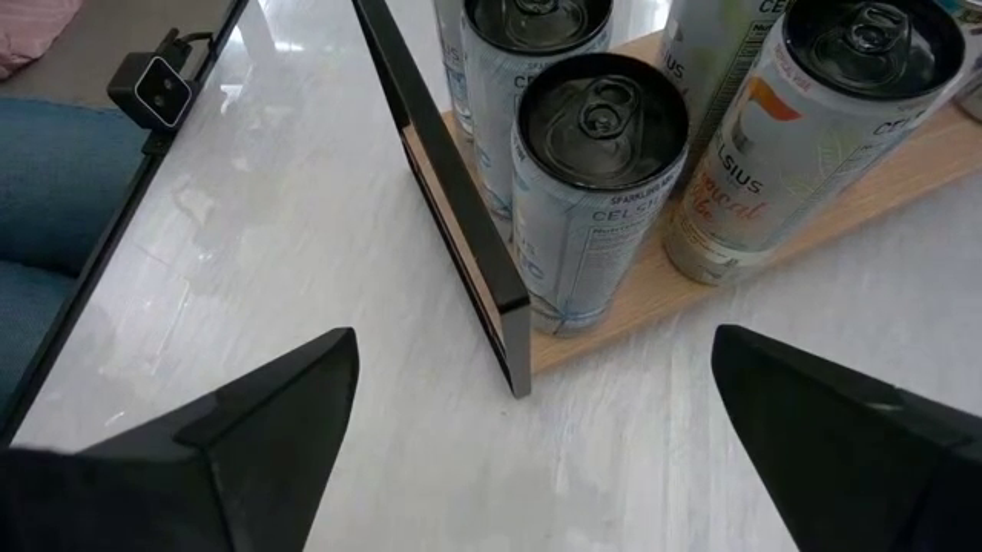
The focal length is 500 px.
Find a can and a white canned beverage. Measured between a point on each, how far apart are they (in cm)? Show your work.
Can: at (602, 124), depth ≈ 15.7 cm
White canned beverage: at (850, 75), depth ≈ 16.1 cm
Difference in the image plane ≈ 8.5 cm
Depth difference = 16.1 - 15.7 = 0.4 cm
Distance = √(difference in the image plane² + depth difference²) = √(8.5² + 0.4²) = 8.5 cm
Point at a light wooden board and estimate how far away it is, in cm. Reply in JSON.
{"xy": [939, 158], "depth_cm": 33.6}
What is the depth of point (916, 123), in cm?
16.5
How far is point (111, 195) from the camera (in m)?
0.488
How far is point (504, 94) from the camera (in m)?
0.190
